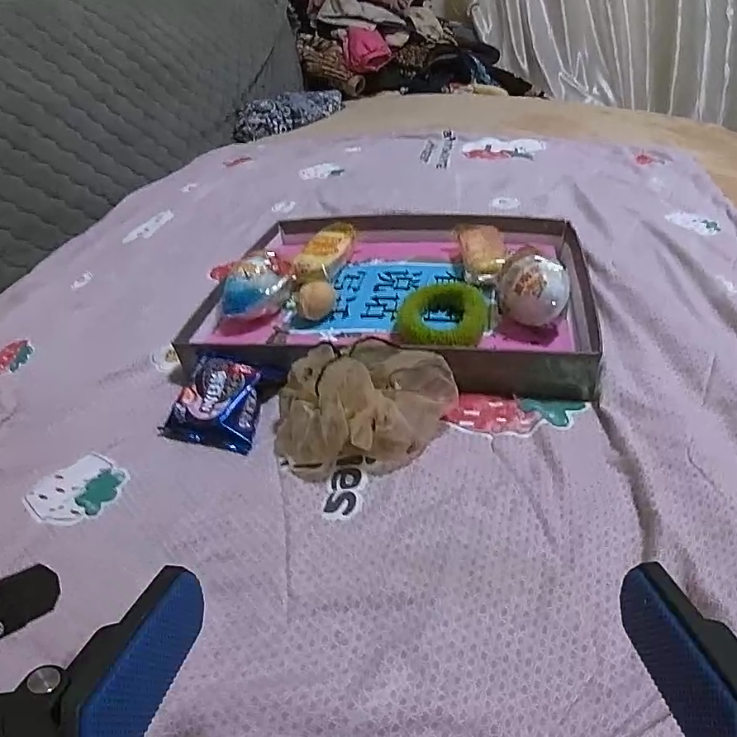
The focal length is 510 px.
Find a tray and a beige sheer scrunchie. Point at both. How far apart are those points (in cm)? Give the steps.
Tray: at (554, 364), depth ≈ 30.8 cm
Beige sheer scrunchie: at (380, 398), depth ≈ 26.0 cm
Difference in the image plane ≈ 10.8 cm
Depth difference = 30.8 − 26.0 = 4.8 cm
Straight-line distance = √(difference in the image plane² + depth difference²) = √(10.8² + 4.8²) = 11.8 cm
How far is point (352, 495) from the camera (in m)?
0.263
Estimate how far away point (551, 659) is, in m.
0.184
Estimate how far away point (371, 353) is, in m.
0.298
